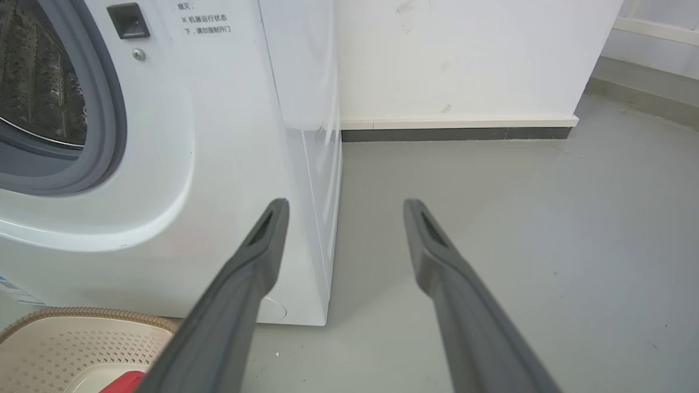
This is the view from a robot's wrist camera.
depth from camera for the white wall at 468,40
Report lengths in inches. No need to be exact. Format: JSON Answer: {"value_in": 28}
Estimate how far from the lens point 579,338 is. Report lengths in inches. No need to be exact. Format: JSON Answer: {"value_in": 19}
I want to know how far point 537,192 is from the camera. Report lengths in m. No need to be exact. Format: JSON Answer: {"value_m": 0.72}
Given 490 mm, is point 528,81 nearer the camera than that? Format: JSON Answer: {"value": false}
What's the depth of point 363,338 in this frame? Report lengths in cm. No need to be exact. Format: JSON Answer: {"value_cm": 50}
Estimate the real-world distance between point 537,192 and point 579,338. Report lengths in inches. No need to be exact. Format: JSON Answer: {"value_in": 14}
